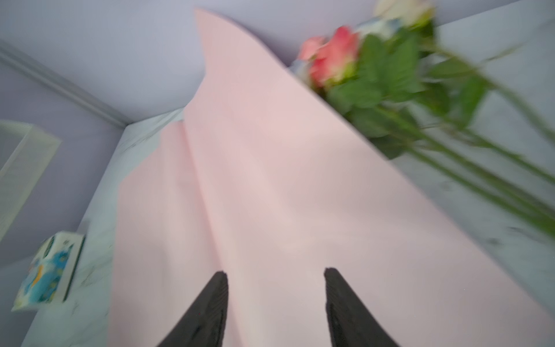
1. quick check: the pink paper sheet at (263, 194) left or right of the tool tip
Left
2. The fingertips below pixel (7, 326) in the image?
No
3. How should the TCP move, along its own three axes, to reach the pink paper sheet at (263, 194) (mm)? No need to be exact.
Left 13 millimetres / down 78 millimetres / forward 186 millimetres
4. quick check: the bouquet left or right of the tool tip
Right
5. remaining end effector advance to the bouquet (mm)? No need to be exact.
186 millimetres
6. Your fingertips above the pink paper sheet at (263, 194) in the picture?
No
